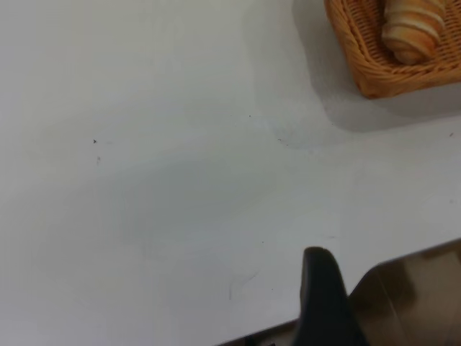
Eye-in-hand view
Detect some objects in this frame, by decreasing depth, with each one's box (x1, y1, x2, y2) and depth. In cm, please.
- brown wicker basket: [324, 0, 461, 98], 51.0 cm
- bread roll: [382, 0, 446, 65], 45.1 cm

